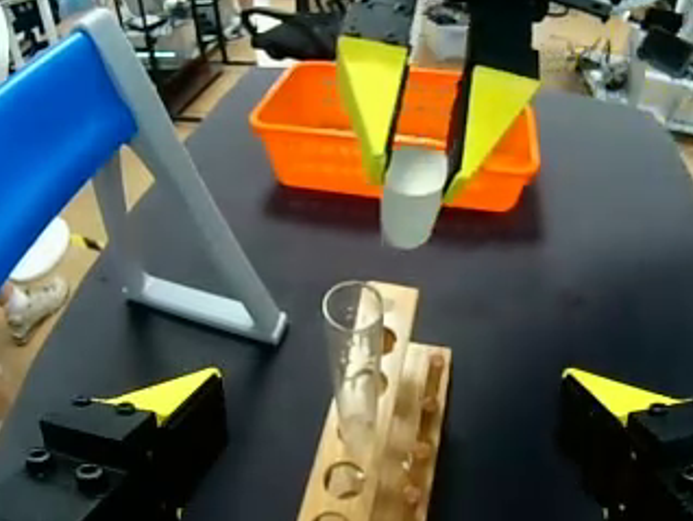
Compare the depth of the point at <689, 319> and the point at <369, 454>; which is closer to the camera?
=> The point at <369, 454>.
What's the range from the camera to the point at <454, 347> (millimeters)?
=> 371 mm.
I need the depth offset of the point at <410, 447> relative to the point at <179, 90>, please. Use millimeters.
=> -1938 mm.
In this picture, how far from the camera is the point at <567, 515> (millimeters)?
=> 266 mm.
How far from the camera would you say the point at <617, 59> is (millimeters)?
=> 2003 mm.
